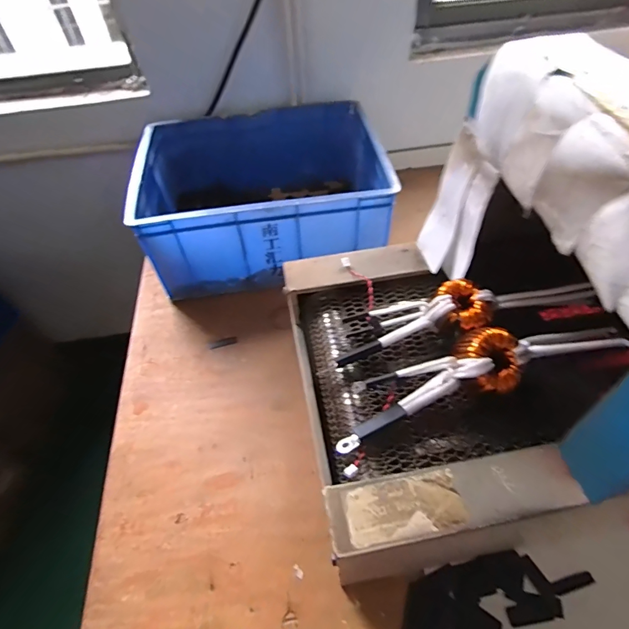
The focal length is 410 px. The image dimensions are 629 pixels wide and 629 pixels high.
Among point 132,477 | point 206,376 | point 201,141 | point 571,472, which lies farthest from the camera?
point 201,141

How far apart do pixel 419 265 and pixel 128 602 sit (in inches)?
26.19

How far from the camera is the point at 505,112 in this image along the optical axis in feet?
1.433

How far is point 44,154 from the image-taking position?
1.101 metres

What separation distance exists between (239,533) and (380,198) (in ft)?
2.128

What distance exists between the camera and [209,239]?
837 mm

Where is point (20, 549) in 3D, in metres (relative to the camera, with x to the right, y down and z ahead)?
(-0.872, 0.699, 1.230)

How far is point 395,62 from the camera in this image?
1.053 metres

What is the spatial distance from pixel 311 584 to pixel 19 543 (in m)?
1.109

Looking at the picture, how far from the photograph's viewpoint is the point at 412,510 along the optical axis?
1.466 ft

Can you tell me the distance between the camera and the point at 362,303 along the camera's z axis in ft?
2.193

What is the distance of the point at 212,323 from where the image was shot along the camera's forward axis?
898 mm

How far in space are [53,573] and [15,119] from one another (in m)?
1.286

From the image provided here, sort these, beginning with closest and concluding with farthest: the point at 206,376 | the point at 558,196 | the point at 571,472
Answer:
the point at 558,196 → the point at 571,472 → the point at 206,376

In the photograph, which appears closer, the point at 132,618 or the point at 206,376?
the point at 132,618

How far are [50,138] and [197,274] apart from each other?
1.904ft

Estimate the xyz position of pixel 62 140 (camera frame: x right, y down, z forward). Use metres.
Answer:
(-0.658, -0.454, 1.082)

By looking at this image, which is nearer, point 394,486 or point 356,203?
point 394,486

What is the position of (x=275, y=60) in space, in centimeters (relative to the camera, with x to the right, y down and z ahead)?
(-9.0, -59.6, 97.1)

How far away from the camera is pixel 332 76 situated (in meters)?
1.046

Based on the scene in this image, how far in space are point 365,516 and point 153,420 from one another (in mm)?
477

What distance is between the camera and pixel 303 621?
577 millimetres

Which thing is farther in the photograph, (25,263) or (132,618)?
(25,263)
